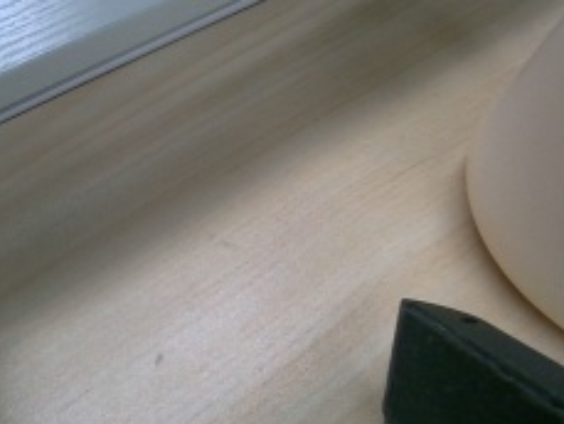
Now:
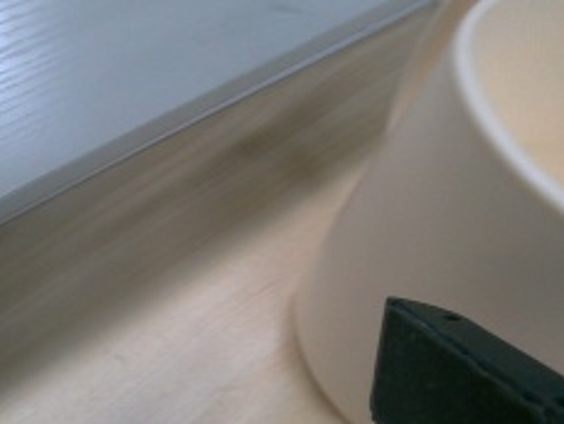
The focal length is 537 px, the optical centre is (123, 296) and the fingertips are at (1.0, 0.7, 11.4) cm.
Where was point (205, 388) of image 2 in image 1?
[347, 284]
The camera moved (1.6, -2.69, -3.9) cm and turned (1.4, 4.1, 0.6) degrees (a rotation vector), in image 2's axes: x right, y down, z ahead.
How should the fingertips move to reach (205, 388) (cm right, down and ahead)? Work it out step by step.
In image 1: (347, 284)
Lens distortion: small
Corrected for the turn = (347, 284) rotated by (-1.4, -4.1, -0.6) degrees = (303, 295)
Parallax in x = 303 - 205 = 98 px
Pixels from centre = 303 - 123 = 180 px
Depth = (focal length * move right - pixels from centre * move ahead) / parallax = (537 * 1.6 - 180 * (-3.9)) / 98 = (859.2 - (-702)) / 98 = 1561.2 / 98 = 15.9 cm
Right of the camera = (x - centre x) * depth / focal length = (205 - 123) * 15.9 / 537 = 2.4 cm
Down from the camera = (y - centre y) * depth / focal length = (388 - 296) * 15.9 / 537 = 2.7 cm
Offset = (right, down, depth) - fingertips = (2.4, 2.7, 15.9) - (1.0, 0.7, 11.4) = (1.4, 2.0, 4.5) cm
Between the fingers? no
